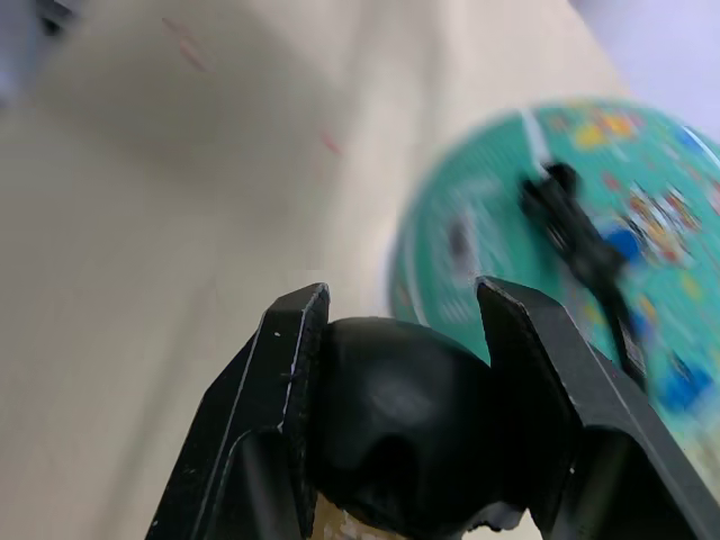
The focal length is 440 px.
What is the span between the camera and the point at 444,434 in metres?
0.068

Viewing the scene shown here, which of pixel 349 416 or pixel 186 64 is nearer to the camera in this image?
pixel 349 416

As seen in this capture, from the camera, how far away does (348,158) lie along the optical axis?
273mm

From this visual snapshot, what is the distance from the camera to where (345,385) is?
0.072 meters

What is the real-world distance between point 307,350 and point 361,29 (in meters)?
0.309

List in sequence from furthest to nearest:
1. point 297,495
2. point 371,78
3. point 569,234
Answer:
point 371,78, point 569,234, point 297,495

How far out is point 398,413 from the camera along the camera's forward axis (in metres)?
0.068

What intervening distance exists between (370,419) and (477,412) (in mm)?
19

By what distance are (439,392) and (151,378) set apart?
14.0 centimetres

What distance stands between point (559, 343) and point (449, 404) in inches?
0.77

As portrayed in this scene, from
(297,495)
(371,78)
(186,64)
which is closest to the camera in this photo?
(297,495)

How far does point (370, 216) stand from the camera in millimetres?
270

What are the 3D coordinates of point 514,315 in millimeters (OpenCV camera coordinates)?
(26, 8, 76)

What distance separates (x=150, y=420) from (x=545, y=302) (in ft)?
0.506

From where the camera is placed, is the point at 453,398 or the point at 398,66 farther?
the point at 398,66

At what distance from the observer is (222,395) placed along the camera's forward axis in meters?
0.063

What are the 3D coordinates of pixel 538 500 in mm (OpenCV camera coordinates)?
(26, 36, 67)

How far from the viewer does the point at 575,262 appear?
0.155 meters

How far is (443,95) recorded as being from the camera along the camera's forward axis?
1.197 ft

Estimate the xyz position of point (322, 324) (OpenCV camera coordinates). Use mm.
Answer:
(-8, 11, 87)

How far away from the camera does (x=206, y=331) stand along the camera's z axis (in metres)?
0.189

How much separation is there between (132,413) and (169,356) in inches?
0.98

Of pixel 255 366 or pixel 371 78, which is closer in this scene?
pixel 255 366
